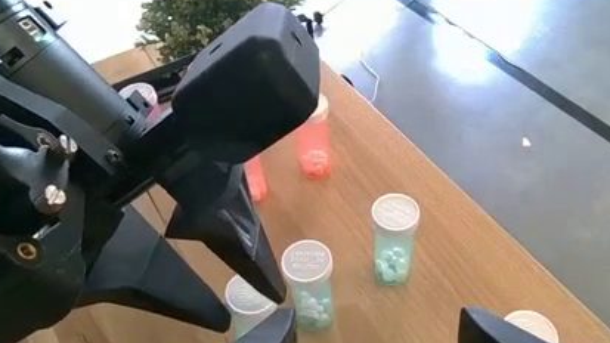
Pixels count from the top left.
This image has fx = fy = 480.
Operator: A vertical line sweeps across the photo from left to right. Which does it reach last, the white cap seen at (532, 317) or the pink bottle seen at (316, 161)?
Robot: the white cap
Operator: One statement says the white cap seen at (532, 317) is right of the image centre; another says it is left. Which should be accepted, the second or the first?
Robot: the first
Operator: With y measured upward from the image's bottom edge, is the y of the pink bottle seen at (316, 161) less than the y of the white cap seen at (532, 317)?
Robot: no
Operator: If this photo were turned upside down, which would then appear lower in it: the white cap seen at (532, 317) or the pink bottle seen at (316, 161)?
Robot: the pink bottle
